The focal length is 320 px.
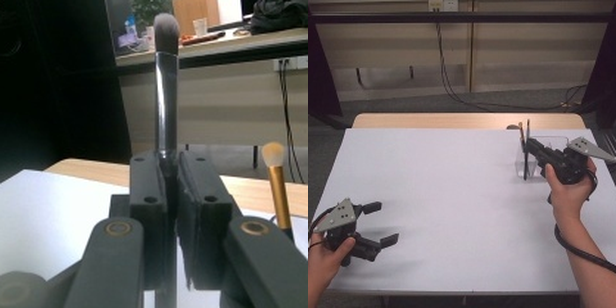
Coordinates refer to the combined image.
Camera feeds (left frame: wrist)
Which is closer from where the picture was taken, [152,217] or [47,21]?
[152,217]

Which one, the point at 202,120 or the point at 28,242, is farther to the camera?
the point at 202,120

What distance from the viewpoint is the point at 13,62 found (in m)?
1.492

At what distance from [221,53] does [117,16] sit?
121.2 centimetres

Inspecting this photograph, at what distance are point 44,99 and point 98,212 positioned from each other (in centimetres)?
132.2

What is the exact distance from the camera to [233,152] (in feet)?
6.913

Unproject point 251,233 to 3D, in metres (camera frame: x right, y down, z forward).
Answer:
(0.021, 0.017, 0.069)

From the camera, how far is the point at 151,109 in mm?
1758

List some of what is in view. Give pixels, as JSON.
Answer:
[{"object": "dark brush", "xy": [164, 86]}]

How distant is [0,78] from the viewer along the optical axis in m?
1.433

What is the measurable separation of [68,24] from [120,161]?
26.10 inches

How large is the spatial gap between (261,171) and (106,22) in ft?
3.704

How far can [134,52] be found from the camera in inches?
70.74

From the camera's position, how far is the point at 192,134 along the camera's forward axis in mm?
1711

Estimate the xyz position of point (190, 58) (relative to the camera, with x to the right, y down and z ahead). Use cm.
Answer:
(12.7, -33.2, 112.1)

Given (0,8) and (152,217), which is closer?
(152,217)

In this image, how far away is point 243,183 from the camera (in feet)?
1.500

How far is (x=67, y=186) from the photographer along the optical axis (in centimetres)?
51.9
